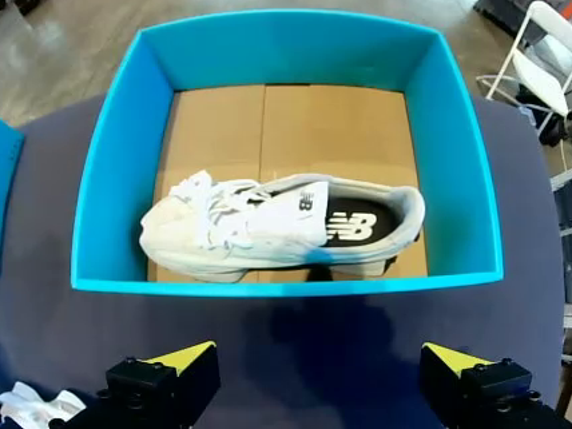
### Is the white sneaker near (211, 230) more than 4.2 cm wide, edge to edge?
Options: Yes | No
Yes

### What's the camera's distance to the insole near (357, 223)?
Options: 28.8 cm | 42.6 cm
28.8 cm

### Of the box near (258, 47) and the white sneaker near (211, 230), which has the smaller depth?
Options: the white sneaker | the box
the white sneaker

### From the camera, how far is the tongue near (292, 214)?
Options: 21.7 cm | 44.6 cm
21.7 cm

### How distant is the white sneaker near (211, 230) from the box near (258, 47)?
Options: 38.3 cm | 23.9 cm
23.9 cm

